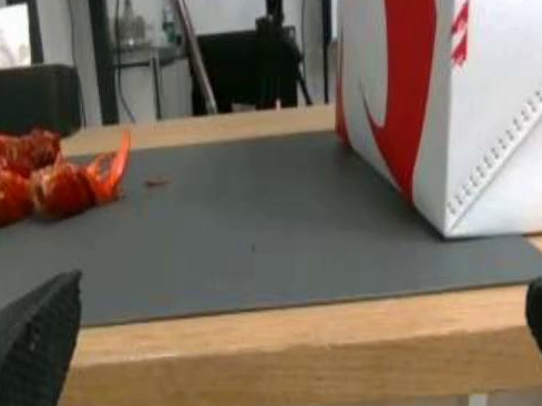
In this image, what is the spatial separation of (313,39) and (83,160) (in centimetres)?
220.8

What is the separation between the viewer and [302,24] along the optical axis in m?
2.672

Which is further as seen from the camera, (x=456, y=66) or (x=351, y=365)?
(x=456, y=66)

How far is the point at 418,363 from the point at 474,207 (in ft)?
0.328

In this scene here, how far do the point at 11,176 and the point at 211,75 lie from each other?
98.54 inches

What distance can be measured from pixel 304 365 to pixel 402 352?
0.120 ft

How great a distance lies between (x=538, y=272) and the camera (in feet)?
0.759

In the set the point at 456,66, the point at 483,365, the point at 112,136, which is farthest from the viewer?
the point at 112,136

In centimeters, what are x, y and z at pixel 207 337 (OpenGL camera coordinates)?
(-2.5, -4.0, -20.8)

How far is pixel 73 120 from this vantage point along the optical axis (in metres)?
0.810

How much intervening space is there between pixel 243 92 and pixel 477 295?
2.636 meters

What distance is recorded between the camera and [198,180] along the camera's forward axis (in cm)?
45.2

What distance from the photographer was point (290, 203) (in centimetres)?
36.4

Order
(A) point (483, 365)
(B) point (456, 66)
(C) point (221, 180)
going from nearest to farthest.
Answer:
1. (A) point (483, 365)
2. (B) point (456, 66)
3. (C) point (221, 180)

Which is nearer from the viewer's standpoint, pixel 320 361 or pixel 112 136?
pixel 320 361

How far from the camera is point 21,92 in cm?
74.1

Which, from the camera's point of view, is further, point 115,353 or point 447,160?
point 447,160

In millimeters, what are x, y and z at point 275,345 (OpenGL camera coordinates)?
(1, -40, -198)

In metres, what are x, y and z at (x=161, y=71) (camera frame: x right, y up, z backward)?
(-0.408, 0.363, -2.003)

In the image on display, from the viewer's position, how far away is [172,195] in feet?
1.355

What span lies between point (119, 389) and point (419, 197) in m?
0.181

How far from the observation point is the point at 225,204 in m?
0.380

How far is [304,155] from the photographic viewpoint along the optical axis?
1.661 ft
